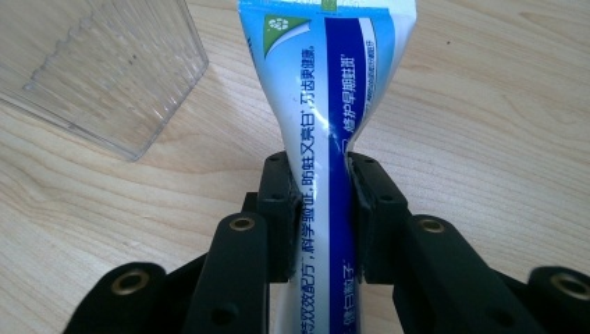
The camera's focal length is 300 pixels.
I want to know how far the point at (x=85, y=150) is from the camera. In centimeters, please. Somewhere near 17.8 centimeters.
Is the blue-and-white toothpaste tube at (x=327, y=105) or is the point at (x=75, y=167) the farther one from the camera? I'd go with the point at (x=75, y=167).
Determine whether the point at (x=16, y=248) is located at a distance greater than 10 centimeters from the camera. Yes
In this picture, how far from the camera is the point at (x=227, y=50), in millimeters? The camera is 192 millimeters from the point at (x=227, y=50).
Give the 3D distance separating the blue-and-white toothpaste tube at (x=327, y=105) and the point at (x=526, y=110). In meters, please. Looks like 0.153 meters.
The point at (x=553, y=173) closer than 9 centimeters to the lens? No
